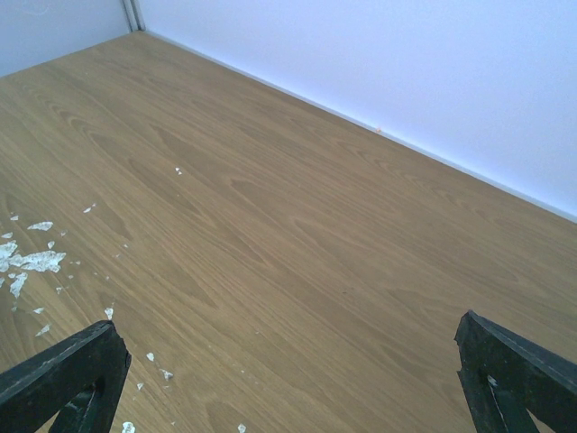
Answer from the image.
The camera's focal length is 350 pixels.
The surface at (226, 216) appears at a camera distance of 43.3 cm.
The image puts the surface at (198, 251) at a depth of 39.9 cm.
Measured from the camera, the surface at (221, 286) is 36.9 cm away.
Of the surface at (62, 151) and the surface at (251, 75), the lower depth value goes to the surface at (62, 151).
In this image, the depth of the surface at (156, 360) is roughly 31.7 cm.
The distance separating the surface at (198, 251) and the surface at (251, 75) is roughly 42.7 cm.
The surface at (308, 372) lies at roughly 31.4 cm from the camera.
